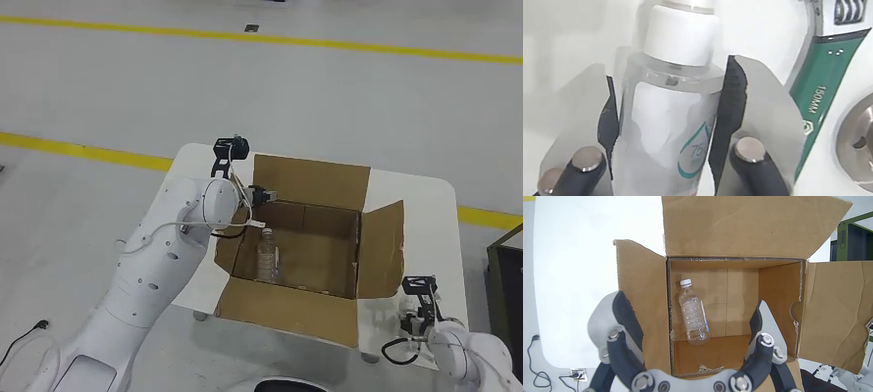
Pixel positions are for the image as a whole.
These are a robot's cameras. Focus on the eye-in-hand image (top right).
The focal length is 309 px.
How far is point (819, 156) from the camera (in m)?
0.153
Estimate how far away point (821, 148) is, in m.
0.152
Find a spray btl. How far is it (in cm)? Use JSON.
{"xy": [663, 141], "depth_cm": 11.0}
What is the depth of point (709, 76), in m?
0.112
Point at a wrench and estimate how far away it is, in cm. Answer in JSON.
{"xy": [838, 40], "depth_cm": 13.1}
